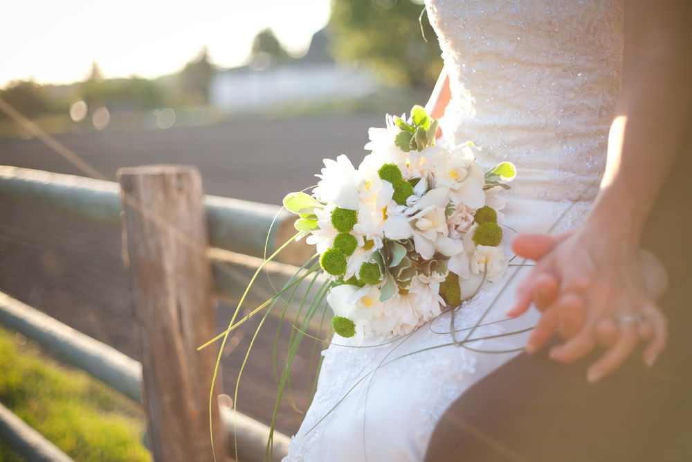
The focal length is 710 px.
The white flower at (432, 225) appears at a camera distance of 74 cm.
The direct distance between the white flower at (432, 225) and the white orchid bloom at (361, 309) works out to 12 cm.
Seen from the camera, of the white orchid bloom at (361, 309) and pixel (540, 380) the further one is the white orchid bloom at (361, 309).
